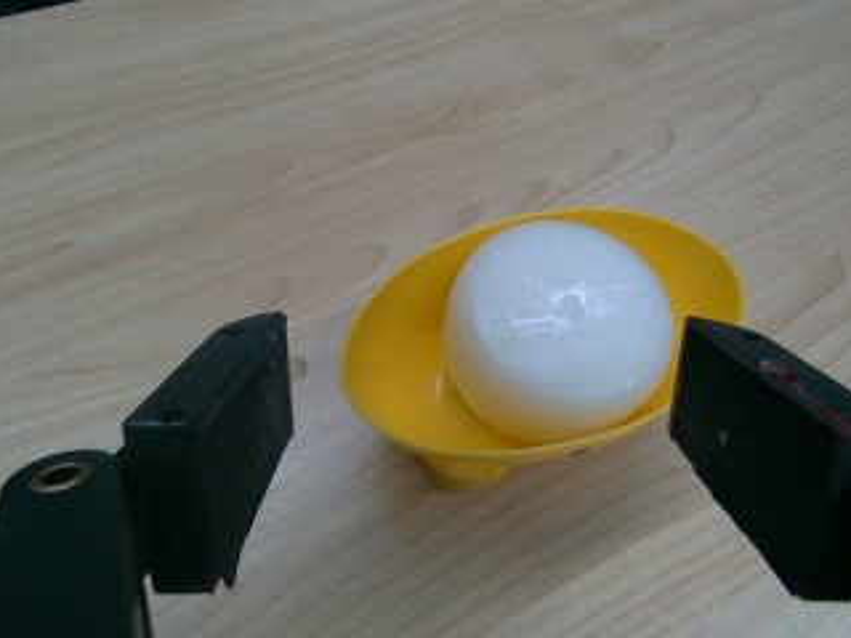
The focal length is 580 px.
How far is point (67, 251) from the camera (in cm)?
24.0
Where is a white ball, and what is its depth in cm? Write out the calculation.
Pixel: (557, 312)
Endpoints: (445, 332), (671, 332)
Size in the image = 671 - 445 = 226 px
Real size: about 6.3 cm
Depth = focal length * real size / size in the image = 580 * 6.3 / 226 = 16.2 cm
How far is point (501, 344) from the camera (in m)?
0.156
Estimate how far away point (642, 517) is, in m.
0.195
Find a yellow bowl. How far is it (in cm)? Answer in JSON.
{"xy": [400, 392], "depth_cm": 17.6}
